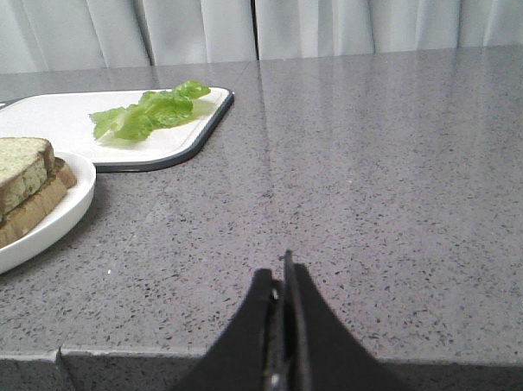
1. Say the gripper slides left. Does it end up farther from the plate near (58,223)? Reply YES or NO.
NO
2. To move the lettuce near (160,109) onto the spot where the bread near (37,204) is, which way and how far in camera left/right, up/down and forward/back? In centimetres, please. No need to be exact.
4 cm to the left, 10 cm down, 16 cm back
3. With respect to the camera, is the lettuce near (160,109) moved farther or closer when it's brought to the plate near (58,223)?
closer
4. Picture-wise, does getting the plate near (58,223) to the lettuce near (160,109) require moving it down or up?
up
